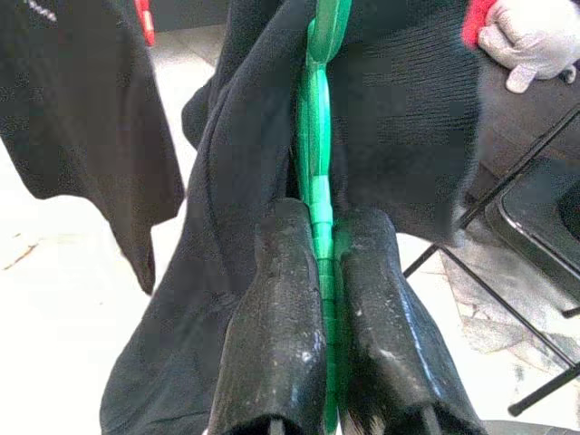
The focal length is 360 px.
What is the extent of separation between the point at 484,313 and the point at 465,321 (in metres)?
0.077

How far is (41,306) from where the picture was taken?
76.6 centimetres

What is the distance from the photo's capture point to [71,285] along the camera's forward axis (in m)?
0.803

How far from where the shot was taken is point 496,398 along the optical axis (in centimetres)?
89.0

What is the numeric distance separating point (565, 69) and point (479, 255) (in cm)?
59.1

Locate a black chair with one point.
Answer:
(535, 217)

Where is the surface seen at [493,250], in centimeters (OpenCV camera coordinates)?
(66.6, 9.5, 116.6)

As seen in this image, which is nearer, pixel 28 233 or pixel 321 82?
pixel 321 82

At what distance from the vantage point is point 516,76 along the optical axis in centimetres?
103.0

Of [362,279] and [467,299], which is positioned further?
[467,299]

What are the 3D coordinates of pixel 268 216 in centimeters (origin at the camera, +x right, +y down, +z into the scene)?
(-0.5, -0.1, 8.6)

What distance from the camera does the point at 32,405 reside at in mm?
664

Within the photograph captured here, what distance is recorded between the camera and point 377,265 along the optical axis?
68 millimetres

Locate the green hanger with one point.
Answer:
[318, 136]

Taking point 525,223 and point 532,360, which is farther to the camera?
point 532,360

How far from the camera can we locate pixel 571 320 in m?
1.073

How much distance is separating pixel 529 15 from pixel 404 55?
1135mm

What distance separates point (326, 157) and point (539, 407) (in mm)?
1120

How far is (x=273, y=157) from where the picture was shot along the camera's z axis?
0.392 feet
